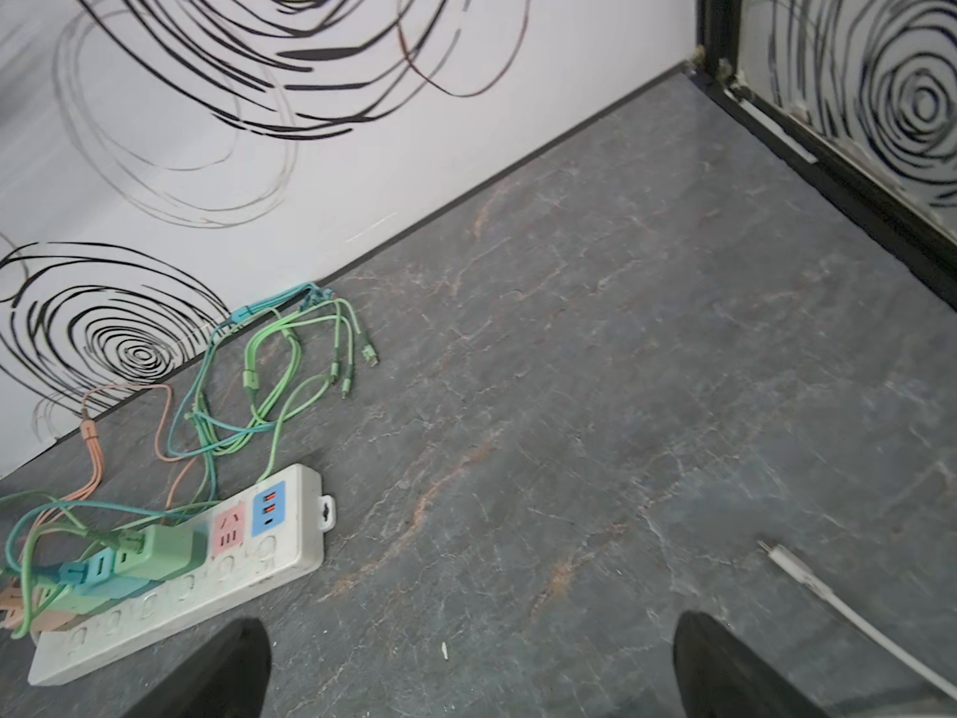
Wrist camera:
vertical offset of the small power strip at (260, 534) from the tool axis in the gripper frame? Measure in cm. down by 16.4
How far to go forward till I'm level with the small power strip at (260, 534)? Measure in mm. 198
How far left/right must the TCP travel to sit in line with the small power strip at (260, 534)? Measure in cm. left by 16.2
